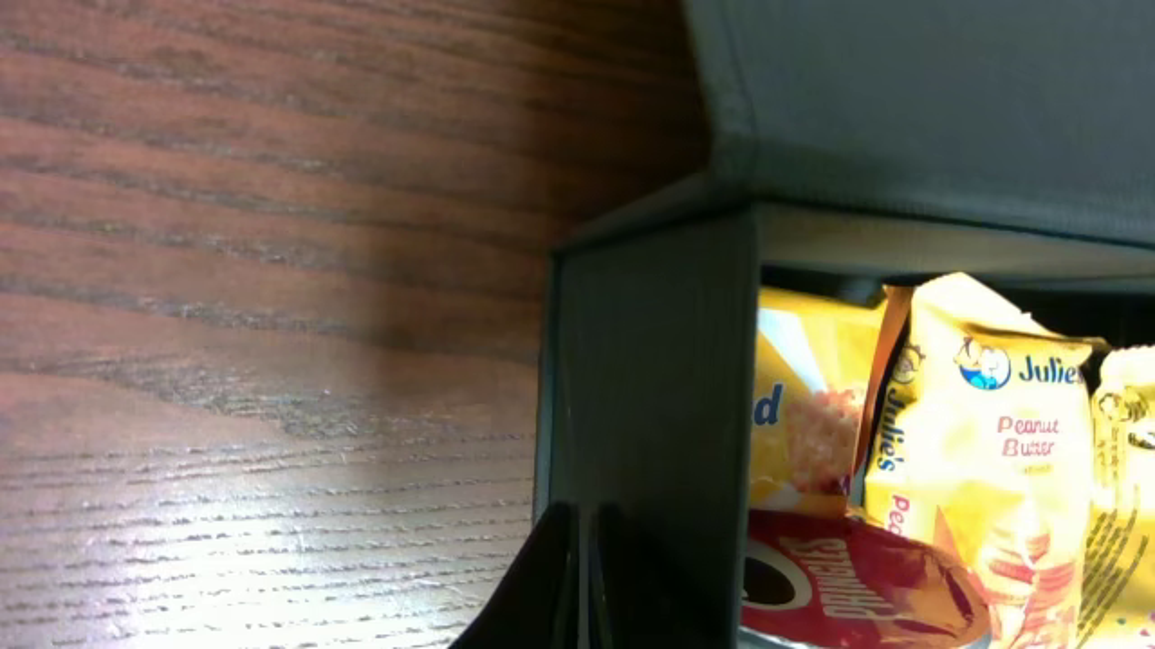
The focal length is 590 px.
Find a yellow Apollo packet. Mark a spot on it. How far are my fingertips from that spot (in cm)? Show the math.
Where the fingertips would meet: pixel (576, 532), depth ≈ 9.5 cm
Yellow Apollo packet: pixel (816, 330), depth ≈ 12.5 cm
Forward = object depth - fingertip depth = 12.5 - 9.5 = 3.0 cm
Right of the fingertips ≈ 5.1 cm
Down from the fingertips ≈ -3.2 cm
Total distance = √(forward² + right² + down²) = √(3.0² + 5.1² + (-3.2)²) = 6.7 cm
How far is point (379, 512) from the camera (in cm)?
13.4
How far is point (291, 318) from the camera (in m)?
0.126
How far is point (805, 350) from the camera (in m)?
0.125
